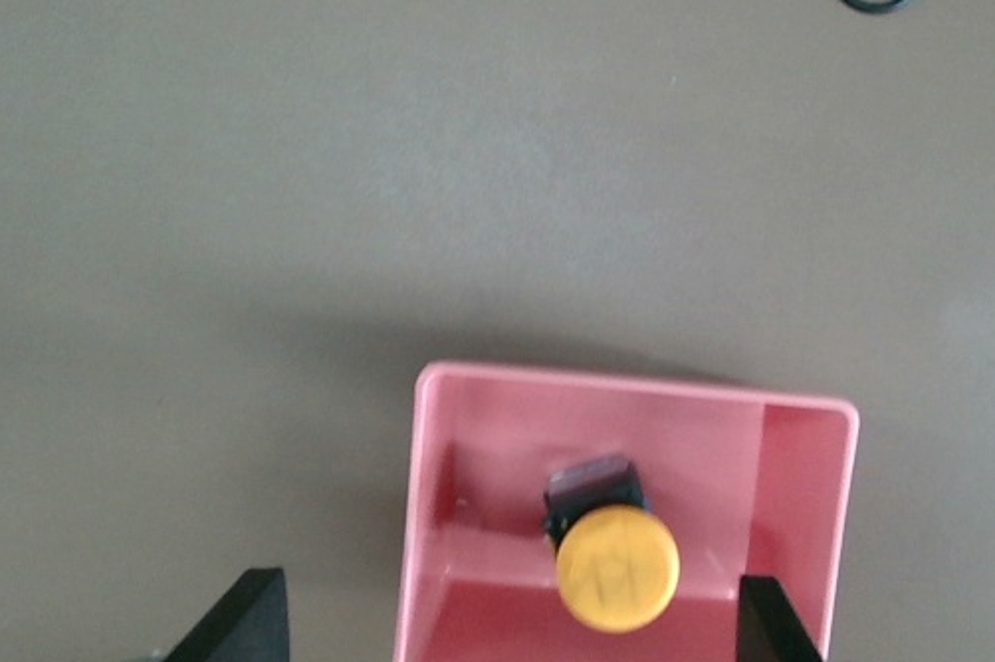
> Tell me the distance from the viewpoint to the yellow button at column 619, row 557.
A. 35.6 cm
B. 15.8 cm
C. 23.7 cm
C
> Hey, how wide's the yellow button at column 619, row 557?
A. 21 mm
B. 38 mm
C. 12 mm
B
